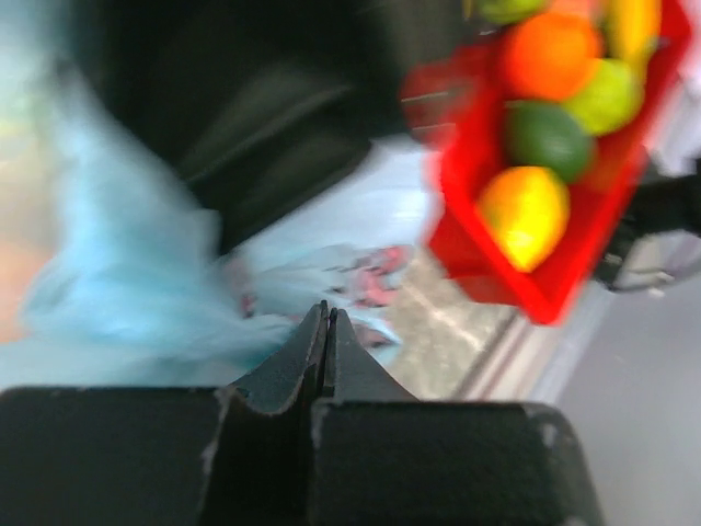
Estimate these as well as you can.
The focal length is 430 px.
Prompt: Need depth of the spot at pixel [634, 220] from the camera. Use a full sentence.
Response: From the lens, the spot at pixel [634, 220] is about 471 mm away.

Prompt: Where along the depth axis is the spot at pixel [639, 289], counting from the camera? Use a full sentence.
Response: The spot at pixel [639, 289] lies at roughly 502 mm from the camera.

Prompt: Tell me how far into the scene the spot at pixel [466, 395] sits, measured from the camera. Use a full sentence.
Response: From where the picture was taken, the spot at pixel [466, 395] is about 358 mm away.

